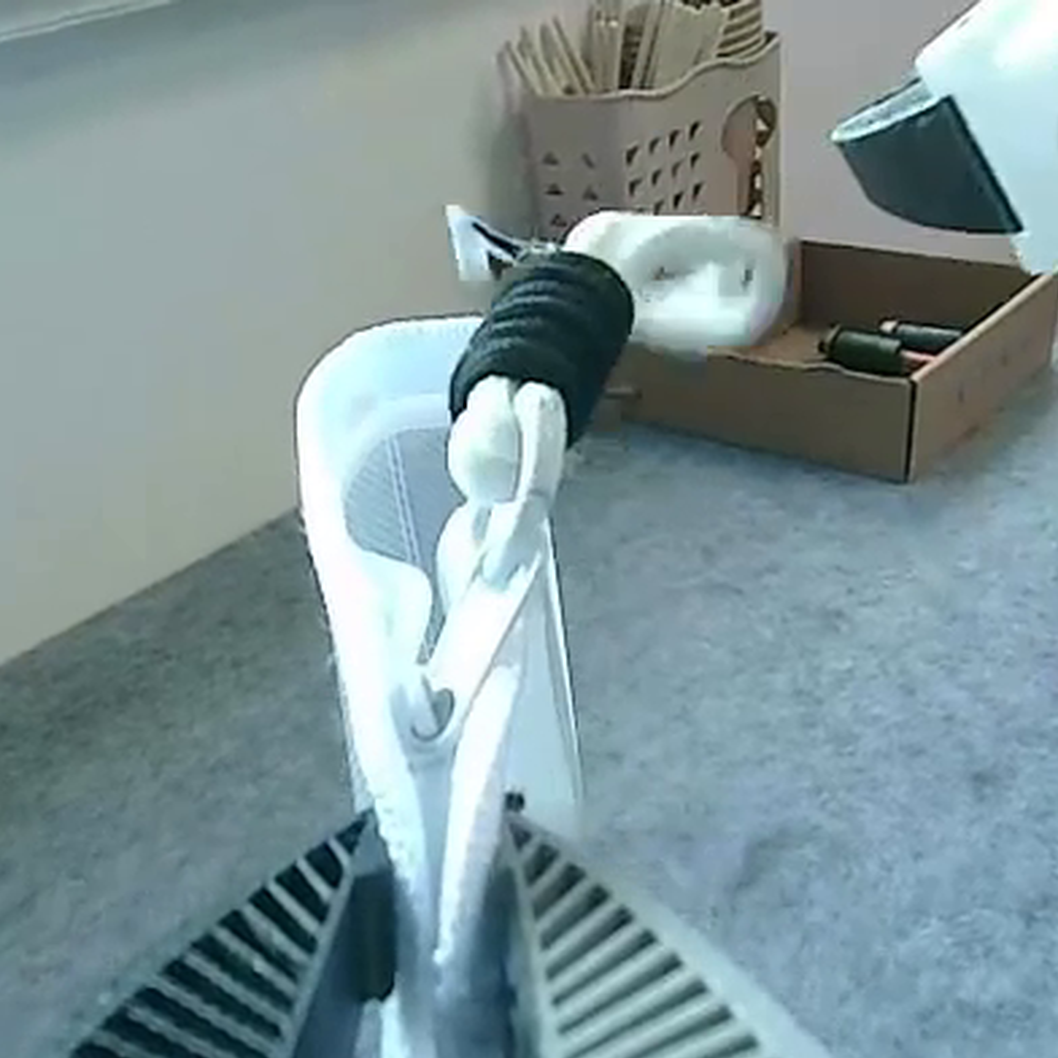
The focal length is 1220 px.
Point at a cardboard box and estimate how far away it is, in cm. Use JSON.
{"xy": [775, 398], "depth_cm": 64.4}
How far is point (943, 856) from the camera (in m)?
0.402
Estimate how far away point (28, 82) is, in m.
0.521
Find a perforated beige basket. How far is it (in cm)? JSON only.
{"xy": [692, 147], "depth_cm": 70.9}
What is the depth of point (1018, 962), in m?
0.363
